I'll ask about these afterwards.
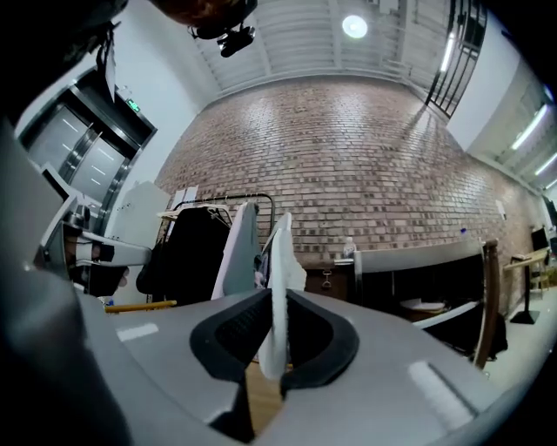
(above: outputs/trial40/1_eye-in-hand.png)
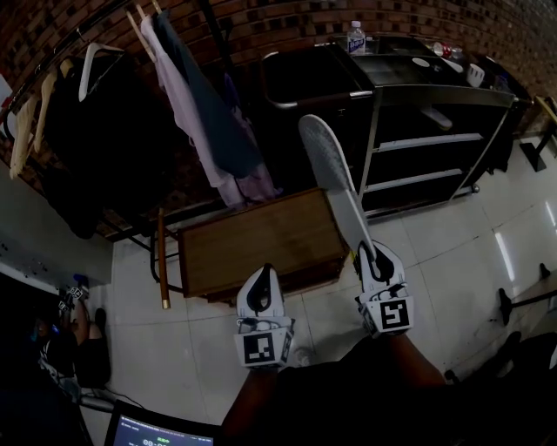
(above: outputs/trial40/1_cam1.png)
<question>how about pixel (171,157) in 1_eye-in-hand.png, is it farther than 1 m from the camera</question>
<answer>yes</answer>
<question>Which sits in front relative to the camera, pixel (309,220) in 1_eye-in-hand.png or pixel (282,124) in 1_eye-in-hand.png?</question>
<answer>Between pixel (282,124) in 1_eye-in-hand.png and pixel (309,220) in 1_eye-in-hand.png, the nearer to the camera turns out to be pixel (309,220) in 1_eye-in-hand.png.</answer>
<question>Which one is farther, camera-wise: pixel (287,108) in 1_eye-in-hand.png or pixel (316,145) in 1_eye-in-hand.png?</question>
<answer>Measured from the camera, the farther of pixel (287,108) in 1_eye-in-hand.png and pixel (316,145) in 1_eye-in-hand.png is pixel (287,108) in 1_eye-in-hand.png.</answer>
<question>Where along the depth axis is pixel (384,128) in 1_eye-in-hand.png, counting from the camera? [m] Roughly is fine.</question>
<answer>In camera coordinates, pixel (384,128) in 1_eye-in-hand.png has a depth of 1.2 m.</answer>
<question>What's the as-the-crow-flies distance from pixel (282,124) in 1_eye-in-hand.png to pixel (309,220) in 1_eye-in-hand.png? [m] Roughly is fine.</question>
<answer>Measured in 3D, the distance from pixel (282,124) in 1_eye-in-hand.png to pixel (309,220) in 1_eye-in-hand.png is 1.4 m.</answer>
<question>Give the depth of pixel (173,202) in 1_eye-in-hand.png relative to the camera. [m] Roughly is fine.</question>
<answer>Pixel (173,202) in 1_eye-in-hand.png appears at a camera distance of 1.4 m.</answer>
